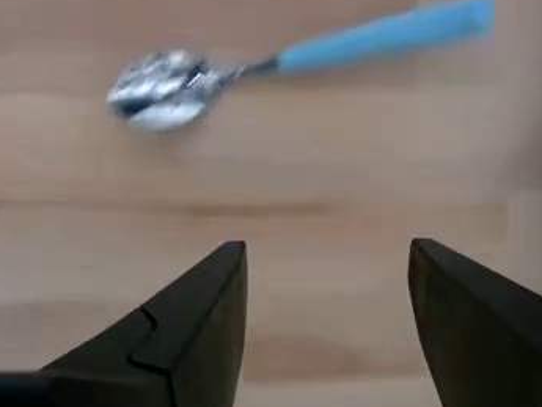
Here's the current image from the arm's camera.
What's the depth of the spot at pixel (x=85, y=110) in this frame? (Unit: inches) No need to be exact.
Somewhere near 9 in.
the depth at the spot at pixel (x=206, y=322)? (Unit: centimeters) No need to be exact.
7 cm.
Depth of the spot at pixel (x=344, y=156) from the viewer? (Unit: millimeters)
Somewhere near 236 mm.
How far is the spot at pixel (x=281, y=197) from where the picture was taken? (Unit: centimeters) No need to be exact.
The camera is 24 cm from the spot at pixel (x=281, y=197).
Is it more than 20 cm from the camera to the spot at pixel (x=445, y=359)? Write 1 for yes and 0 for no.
0
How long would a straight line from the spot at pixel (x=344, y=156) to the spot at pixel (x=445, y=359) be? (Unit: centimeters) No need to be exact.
Around 15 cm, point to point.
